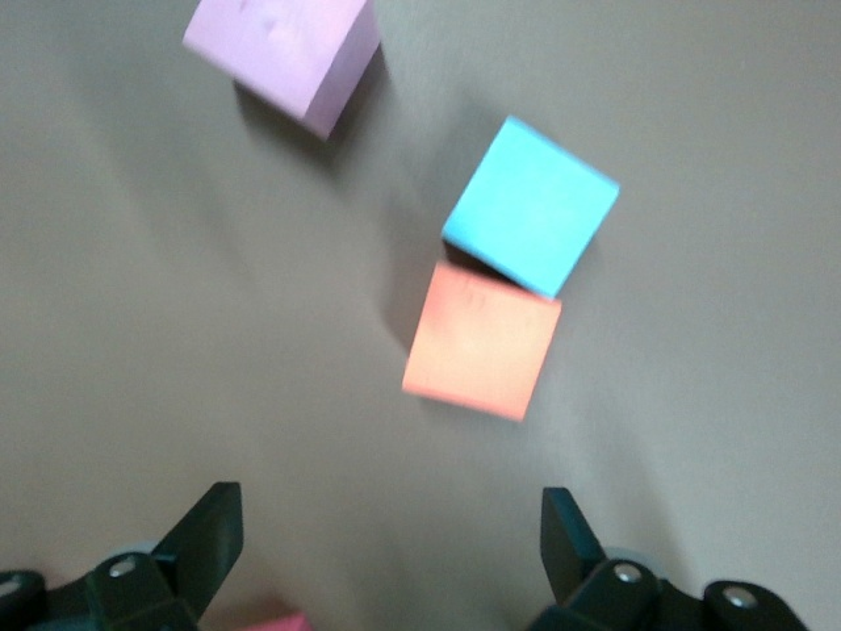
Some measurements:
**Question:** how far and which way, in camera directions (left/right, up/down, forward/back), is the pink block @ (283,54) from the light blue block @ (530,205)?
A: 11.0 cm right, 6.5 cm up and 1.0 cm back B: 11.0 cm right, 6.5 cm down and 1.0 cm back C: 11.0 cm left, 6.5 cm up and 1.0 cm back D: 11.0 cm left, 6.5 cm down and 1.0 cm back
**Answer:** C

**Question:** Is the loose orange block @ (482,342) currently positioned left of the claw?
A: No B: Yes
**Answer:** A

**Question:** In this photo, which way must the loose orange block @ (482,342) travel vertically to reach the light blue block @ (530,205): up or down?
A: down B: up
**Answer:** B

